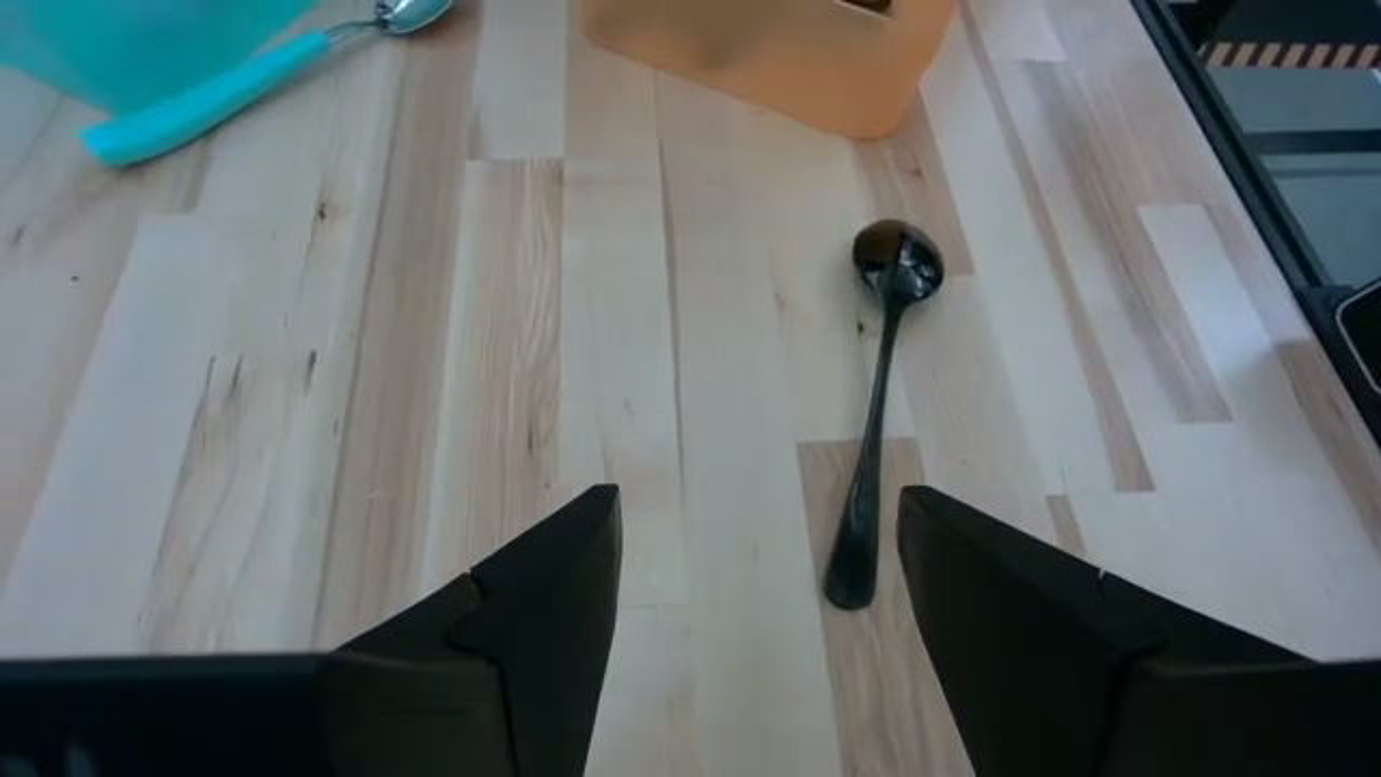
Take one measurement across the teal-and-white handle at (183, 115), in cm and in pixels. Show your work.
Physical size: about 10.7 cm
Opposite edges: (93, 155), (327, 53)
Size in the image = sqrt((327 - 93)^2 + (155 - 53)^2) = 255 px
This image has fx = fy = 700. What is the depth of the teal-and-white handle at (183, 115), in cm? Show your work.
Distance from the camera = focal length * physical size / size in the image = 700 * 10.7 / 255 = 29.4 cm
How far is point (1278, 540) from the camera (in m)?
0.253
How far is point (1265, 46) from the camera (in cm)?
159.6
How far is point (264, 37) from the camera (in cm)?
34.0
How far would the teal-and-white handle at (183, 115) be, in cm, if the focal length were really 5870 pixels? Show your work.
Distance from the camera = focal length * physical size / size in the image = 5870 * 10.7 / 255 = 246.3 cm
